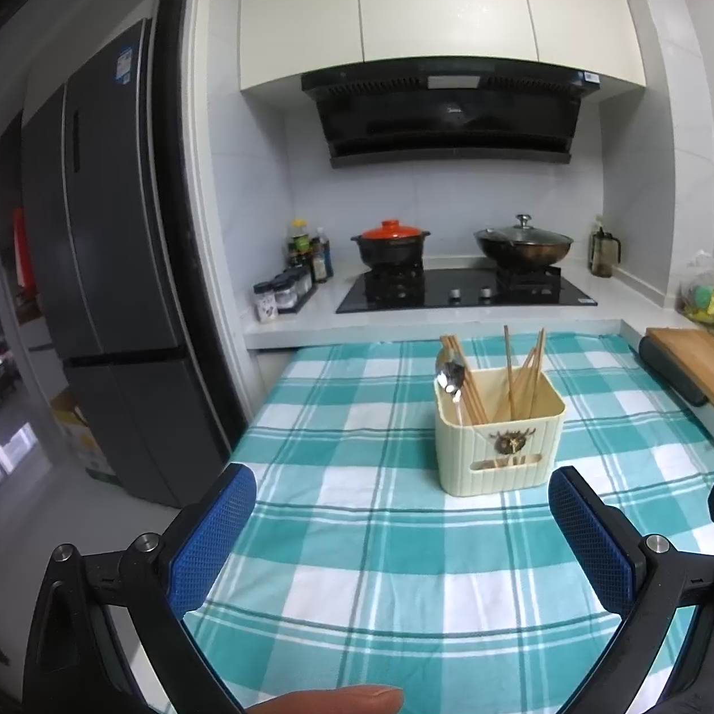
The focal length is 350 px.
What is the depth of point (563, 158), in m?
1.020
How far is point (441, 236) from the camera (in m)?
1.296
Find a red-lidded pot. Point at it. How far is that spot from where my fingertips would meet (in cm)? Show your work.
Where the fingertips would meet: pixel (399, 459), depth ≈ 13.1 cm
Red-lidded pot: pixel (395, 244), depth ≈ 98.8 cm
Ahead = object depth - fingertip depth = 98.8 - 13.1 = 85.7 cm
Right of the fingertips ≈ -1.4 cm
Down from the fingertips ≈ -39.8 cm
Total distance = √(ahead² + right² + down²) = √(85.7² + (-1.4)² + (-39.8)²) = 94.5 cm
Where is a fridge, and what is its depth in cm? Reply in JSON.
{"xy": [120, 285], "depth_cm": 77.5}
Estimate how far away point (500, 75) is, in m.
0.705
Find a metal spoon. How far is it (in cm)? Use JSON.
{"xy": [448, 364], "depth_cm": 47.2}
